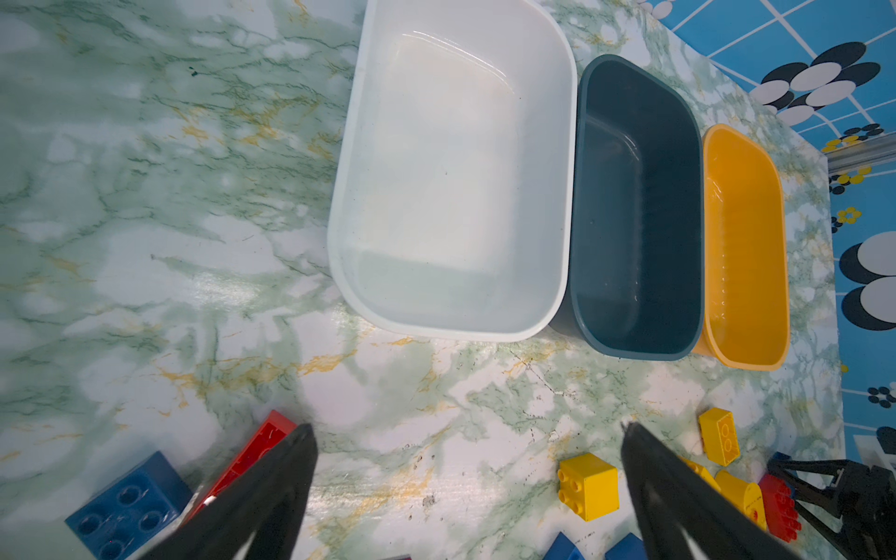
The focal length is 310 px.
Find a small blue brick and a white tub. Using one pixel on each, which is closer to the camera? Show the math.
Small blue brick: at (119, 520), depth ≈ 15.7 cm
White tub: at (449, 232), depth ≈ 26.3 cm
Comparison: 15.7 < 26.3
Closer to the camera: small blue brick
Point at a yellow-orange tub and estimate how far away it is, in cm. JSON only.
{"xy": [745, 335], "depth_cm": 38.7}
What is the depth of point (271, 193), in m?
0.214
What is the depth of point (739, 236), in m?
0.413
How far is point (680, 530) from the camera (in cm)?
7.3
